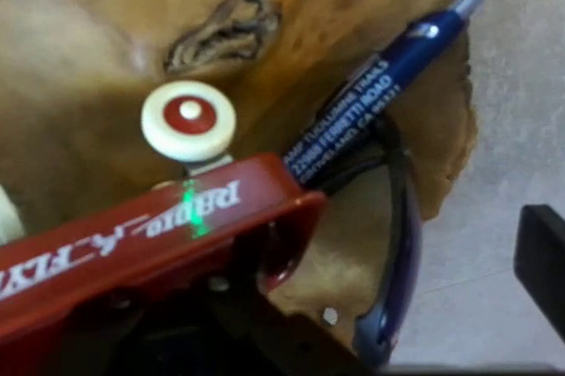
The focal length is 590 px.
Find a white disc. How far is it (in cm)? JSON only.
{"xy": [196, 145], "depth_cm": 13.2}
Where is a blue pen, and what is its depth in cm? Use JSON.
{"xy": [397, 64], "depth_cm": 15.5}
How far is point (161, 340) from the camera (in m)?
0.11
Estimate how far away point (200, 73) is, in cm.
14.4
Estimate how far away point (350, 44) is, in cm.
16.0
